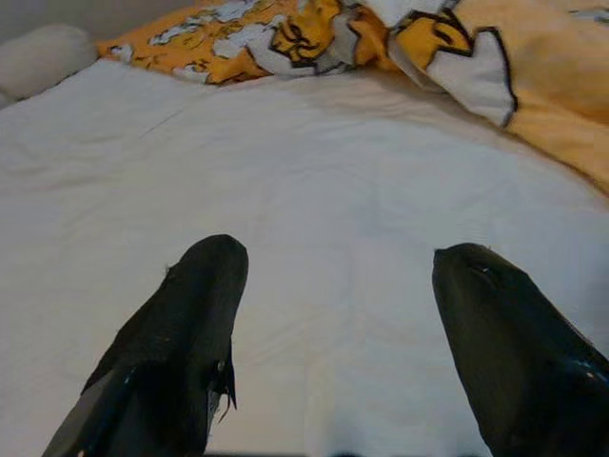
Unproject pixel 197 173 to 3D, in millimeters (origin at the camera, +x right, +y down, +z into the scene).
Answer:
(-137, -72, 485)

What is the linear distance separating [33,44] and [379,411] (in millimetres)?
1167

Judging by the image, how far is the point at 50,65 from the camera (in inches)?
37.56

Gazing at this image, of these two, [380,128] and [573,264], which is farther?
[380,128]

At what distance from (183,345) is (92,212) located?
1.599ft

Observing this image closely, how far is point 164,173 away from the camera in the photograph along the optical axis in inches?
20.04

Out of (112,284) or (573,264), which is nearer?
(573,264)

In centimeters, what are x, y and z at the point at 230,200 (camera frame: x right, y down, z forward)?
(-8.3, -3.4, 42.7)

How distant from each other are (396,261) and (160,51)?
2.742 ft

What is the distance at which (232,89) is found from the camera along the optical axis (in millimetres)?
661

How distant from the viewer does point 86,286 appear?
1.250 feet

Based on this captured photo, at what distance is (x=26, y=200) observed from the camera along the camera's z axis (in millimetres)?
551

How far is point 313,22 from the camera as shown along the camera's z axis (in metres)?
0.575

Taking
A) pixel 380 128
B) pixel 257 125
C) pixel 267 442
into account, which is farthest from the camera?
pixel 257 125

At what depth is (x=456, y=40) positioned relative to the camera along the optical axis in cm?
40.0

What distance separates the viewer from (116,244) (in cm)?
42.1

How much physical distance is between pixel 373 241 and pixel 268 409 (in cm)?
16.0

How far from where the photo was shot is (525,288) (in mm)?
73

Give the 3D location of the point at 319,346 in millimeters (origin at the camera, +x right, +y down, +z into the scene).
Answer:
(9, 83, 278)

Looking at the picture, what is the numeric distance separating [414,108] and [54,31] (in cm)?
99.9

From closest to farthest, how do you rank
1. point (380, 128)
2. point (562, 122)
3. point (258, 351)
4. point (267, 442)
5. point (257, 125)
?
point (267, 442)
point (258, 351)
point (562, 122)
point (380, 128)
point (257, 125)

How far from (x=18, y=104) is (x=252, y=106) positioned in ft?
2.238
